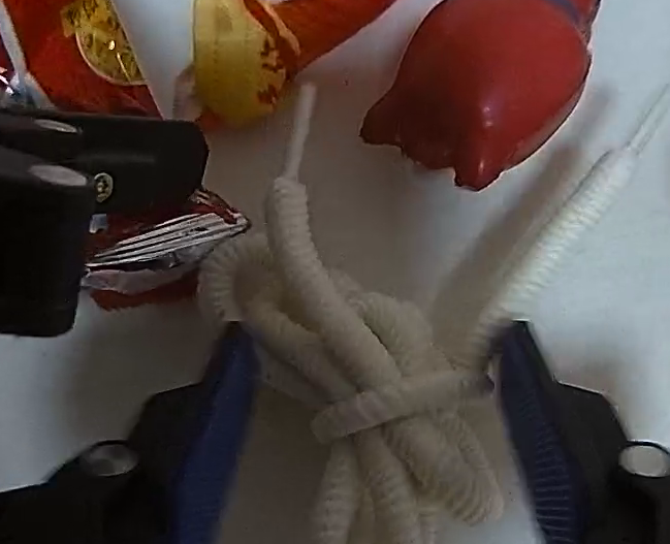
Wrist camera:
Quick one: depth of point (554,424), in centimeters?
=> approx. 8.9cm
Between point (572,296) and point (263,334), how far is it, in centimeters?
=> approx. 7.1cm
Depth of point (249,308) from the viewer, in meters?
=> approx. 0.131m
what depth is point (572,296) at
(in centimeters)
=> approx. 14.1cm
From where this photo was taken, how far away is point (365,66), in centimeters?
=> approx. 17.5cm
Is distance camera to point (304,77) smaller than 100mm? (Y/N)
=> N
